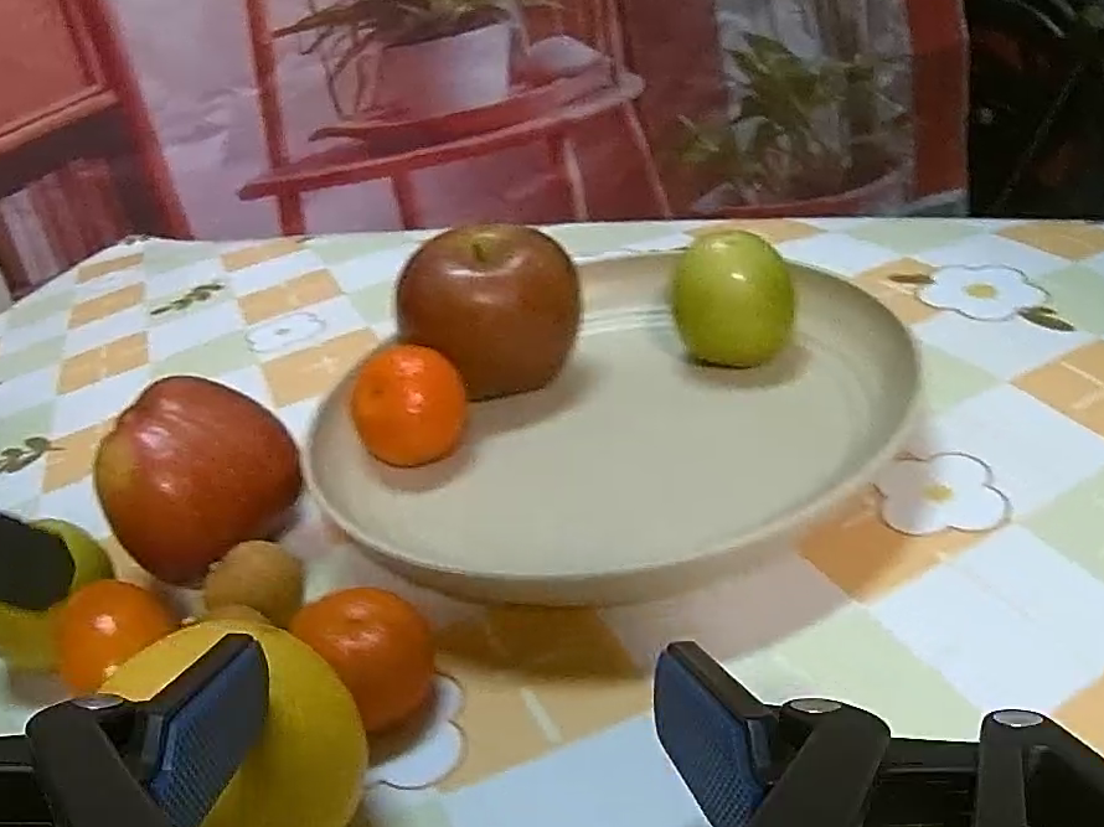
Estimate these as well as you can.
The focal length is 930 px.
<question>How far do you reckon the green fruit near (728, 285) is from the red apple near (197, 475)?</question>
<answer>17.9 cm.</answer>
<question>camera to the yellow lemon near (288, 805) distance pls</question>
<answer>14.1 cm.</answer>
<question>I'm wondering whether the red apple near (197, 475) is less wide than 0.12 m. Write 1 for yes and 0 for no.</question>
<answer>1</answer>
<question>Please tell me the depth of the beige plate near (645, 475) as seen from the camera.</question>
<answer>27.6 cm.</answer>
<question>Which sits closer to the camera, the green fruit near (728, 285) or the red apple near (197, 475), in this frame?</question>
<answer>The red apple.</answer>
